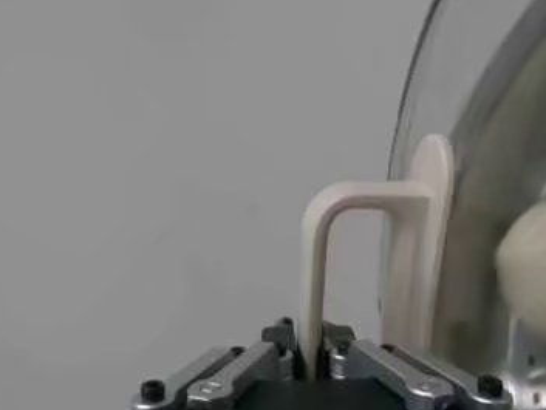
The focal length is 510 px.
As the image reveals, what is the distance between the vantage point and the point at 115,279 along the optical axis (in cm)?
53.7

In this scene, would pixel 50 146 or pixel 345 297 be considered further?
pixel 345 297

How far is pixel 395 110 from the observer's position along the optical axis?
516 mm

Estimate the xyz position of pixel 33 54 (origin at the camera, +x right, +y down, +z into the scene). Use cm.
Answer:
(-22.7, -14.2, 48.5)

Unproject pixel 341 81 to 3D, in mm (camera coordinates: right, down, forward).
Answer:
(67, -122, 506)

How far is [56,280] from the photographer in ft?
1.75

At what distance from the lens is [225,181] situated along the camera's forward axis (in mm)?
521

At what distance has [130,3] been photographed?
18.92 inches

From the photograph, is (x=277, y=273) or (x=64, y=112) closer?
(x=64, y=112)

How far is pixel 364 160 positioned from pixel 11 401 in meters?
0.47

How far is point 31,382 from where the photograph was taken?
0.56 metres

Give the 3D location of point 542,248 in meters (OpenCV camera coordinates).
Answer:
(0.145, 0.023, 0.273)

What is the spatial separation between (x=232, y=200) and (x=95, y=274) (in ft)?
0.54

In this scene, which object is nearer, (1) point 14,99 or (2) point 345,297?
(1) point 14,99

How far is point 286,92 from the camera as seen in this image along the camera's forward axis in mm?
506

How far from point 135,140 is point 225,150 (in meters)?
0.09

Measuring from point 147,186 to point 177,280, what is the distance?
0.344 feet

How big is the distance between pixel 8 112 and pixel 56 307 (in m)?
0.20

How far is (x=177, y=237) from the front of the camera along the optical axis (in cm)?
53.1

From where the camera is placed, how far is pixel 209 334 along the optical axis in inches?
21.94

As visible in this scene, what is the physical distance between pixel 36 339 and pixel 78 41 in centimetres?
31.5
